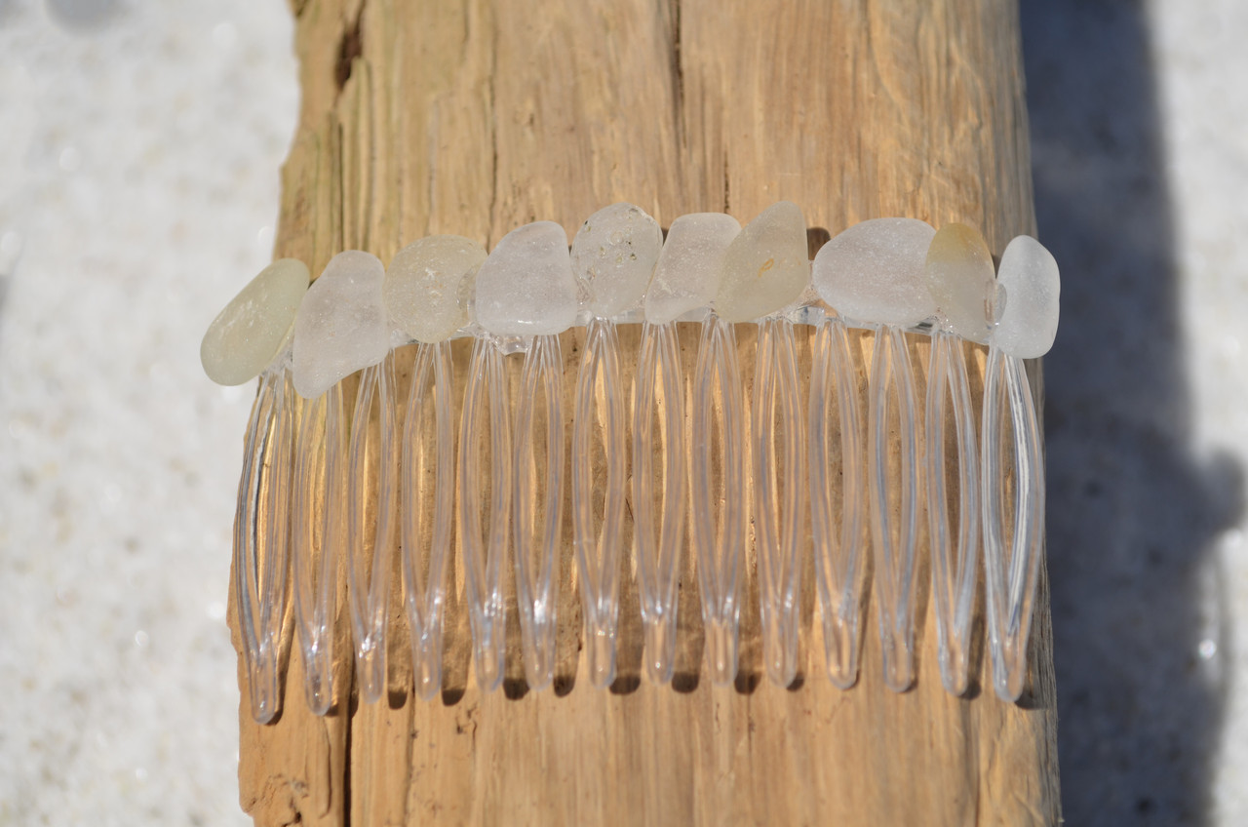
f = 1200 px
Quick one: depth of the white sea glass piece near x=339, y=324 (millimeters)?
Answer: about 110 mm
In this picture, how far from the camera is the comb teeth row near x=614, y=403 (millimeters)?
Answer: about 107 mm
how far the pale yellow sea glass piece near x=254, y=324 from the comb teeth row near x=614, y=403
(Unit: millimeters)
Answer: about 34 mm
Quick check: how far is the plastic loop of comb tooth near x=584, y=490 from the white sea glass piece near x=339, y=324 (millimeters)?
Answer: about 27 mm
